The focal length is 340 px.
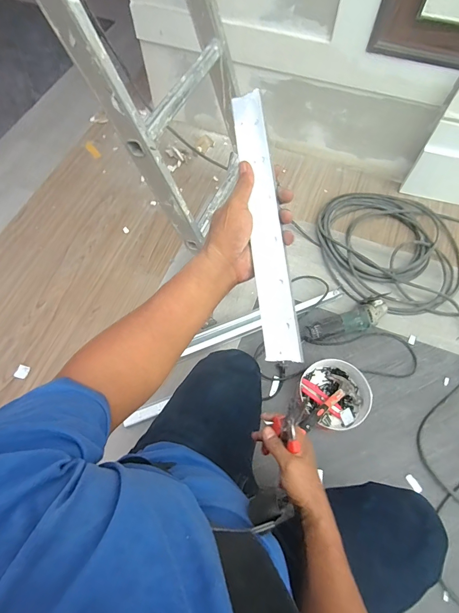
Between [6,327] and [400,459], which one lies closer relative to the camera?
[400,459]

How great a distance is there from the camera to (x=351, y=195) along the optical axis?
1.19 metres

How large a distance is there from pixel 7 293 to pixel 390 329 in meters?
1.17

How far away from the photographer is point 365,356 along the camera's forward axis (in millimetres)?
960

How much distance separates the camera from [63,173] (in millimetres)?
1248

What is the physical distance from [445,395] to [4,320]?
1274 mm

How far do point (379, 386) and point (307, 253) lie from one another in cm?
45.5

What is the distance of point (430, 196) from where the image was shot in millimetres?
1169

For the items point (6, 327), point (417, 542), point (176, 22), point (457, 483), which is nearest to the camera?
point (417, 542)

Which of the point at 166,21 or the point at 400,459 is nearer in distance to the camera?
the point at 400,459

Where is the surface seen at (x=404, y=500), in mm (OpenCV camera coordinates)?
(314, 348, 605)

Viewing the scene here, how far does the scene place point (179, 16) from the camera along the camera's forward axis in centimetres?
109.7

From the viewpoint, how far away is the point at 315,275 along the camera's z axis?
1.07 metres

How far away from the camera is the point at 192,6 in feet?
2.30

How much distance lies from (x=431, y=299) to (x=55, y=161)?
1.39 m

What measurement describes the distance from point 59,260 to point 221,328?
582 mm

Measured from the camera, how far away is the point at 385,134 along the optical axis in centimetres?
109.8

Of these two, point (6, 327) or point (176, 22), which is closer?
point (6, 327)

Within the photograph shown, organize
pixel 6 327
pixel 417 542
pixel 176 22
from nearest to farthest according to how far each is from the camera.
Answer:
1. pixel 417 542
2. pixel 6 327
3. pixel 176 22

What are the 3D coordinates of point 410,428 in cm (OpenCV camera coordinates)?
(47.2, 31.7, 87.8)

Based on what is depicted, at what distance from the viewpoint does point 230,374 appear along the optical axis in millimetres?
729

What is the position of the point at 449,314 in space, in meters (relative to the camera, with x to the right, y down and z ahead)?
(0.652, 0.024, 1.000)

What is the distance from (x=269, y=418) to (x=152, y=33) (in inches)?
50.05
